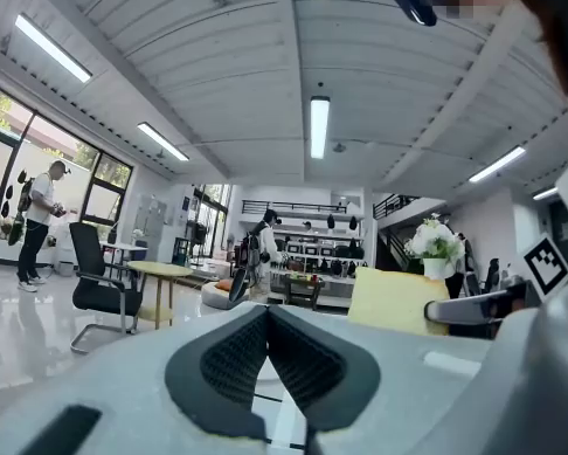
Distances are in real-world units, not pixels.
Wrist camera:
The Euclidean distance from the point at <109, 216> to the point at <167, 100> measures three hundred nineteen centimetres.
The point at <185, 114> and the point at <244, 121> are ninety-eight centimetres apart.
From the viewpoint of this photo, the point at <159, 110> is one hundred eighty-six centimetres away.
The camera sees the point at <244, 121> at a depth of two hundred forty-one centimetres.
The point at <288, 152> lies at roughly three hundred twenty-four centimetres from the camera.
